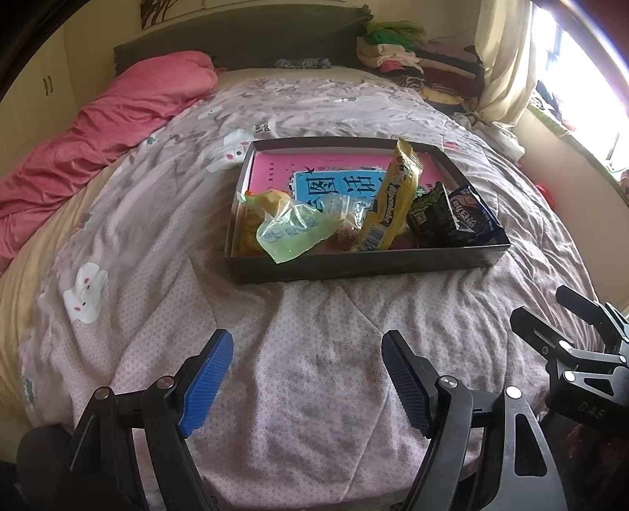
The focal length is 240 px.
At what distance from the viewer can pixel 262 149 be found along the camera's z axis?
0.328 m

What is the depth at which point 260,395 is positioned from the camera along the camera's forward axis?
0.153 meters

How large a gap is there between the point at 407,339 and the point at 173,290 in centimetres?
20.6

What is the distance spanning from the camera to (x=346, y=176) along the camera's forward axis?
0.308 meters

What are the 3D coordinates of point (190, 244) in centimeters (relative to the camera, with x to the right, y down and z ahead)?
(-12.4, -2.6, 22.9)

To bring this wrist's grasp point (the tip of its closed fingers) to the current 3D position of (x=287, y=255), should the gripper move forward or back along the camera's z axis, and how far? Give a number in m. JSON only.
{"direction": "forward", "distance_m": 0.043}

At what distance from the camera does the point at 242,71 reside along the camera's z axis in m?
1.230

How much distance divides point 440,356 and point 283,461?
14.9cm

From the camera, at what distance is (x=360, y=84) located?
0.751 meters

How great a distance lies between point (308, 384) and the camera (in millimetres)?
161

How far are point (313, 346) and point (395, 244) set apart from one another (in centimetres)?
11.9

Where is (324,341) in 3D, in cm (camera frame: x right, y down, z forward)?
(1.1, 5.5, 18.0)

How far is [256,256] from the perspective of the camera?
188 mm

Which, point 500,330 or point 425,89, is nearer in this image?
point 500,330

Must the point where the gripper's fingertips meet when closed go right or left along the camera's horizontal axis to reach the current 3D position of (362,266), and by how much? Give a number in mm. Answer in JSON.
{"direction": "right", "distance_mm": 45}

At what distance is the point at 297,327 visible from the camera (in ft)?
0.610

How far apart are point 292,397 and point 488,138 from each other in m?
1.590

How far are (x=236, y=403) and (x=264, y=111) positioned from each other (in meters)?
0.582

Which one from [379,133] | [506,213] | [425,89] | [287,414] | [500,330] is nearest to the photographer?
[287,414]

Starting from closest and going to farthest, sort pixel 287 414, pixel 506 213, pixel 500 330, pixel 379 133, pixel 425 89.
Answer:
pixel 287 414
pixel 500 330
pixel 506 213
pixel 379 133
pixel 425 89

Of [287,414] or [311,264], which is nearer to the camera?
[287,414]

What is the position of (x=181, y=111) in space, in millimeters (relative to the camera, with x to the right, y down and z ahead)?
(-413, -510, 578)

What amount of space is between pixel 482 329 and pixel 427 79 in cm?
179.0

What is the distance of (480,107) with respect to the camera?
1081mm

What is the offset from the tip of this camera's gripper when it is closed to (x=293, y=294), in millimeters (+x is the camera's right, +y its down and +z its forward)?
(-14, -14, 73)

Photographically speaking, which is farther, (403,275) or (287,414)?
(403,275)

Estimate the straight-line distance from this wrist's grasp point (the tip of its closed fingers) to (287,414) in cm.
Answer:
7.2
